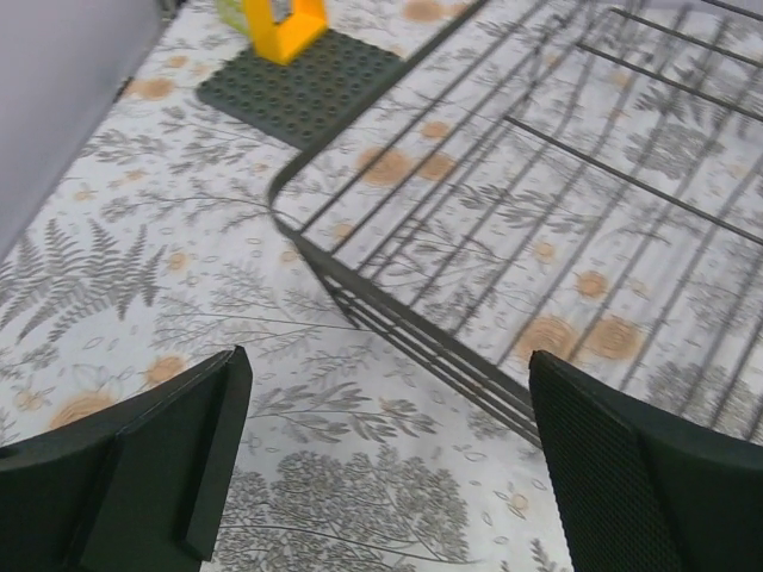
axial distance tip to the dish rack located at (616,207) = 19.7 centimeters.
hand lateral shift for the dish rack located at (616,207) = Right by 16.0 centimeters.
